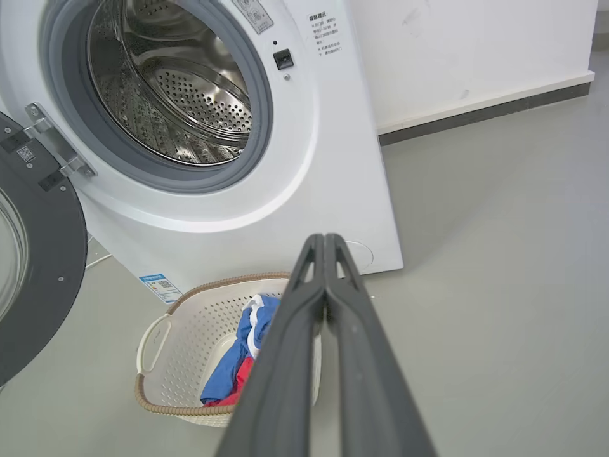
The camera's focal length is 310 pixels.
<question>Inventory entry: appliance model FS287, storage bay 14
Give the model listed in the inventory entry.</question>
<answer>FS287</answer>
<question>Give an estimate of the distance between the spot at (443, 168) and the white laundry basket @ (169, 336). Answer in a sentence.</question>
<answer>The white laundry basket @ (169, 336) lies at a distance from the spot at (443, 168) of about 82.0 centimeters.</answer>
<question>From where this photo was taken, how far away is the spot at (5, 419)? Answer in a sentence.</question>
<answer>From where the picture was taken, the spot at (5, 419) is about 77.5 centimeters away.</answer>
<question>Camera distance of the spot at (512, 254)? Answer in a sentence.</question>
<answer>The range from the camera to the spot at (512, 254) is 62.6 centimeters.</answer>
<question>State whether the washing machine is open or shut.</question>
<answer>Open</answer>
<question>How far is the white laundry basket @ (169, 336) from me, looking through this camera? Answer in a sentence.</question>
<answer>The distance between the camera and the white laundry basket @ (169, 336) comes out to 60.6 centimeters.</answer>
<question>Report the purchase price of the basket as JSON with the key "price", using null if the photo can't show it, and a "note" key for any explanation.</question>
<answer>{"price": null, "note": "The photo doesn't show what the basket cost."}</answer>
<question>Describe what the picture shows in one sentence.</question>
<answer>A gripper points down toward a white basket holding blue and red fabric, in front of a white front-loading washing machine on a grey floor.</answer>
